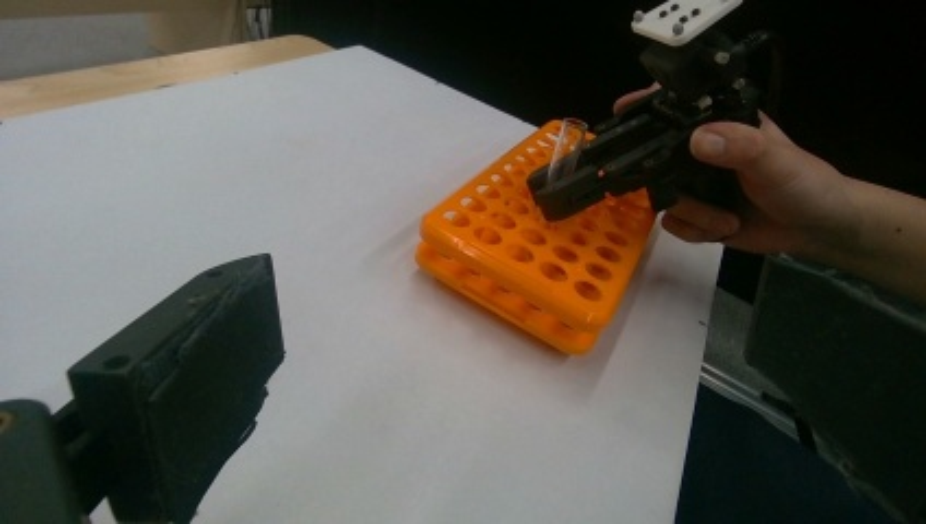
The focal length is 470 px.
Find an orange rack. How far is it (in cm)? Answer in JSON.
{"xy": [544, 271], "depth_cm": 28.0}
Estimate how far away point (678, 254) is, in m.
0.410
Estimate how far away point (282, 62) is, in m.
0.525
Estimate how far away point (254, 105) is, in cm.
43.7
